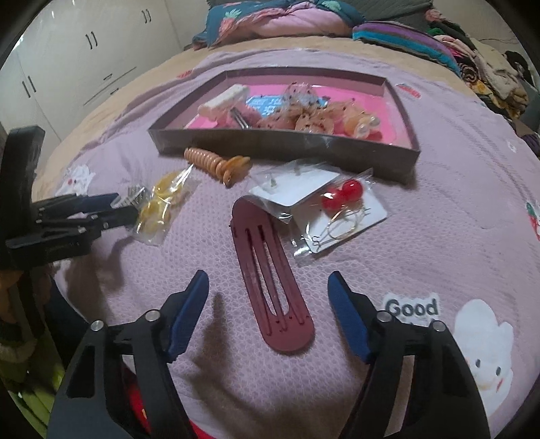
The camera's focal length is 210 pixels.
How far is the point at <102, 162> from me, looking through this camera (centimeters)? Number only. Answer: 27.1
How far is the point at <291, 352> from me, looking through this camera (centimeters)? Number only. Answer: 10.6
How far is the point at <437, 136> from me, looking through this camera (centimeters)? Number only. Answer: 19.4
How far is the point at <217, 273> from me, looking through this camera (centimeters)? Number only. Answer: 14.1
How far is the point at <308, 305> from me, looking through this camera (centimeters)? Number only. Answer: 12.2
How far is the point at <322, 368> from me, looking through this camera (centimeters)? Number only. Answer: 9.8
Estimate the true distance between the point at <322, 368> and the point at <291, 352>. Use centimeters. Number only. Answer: 2.2
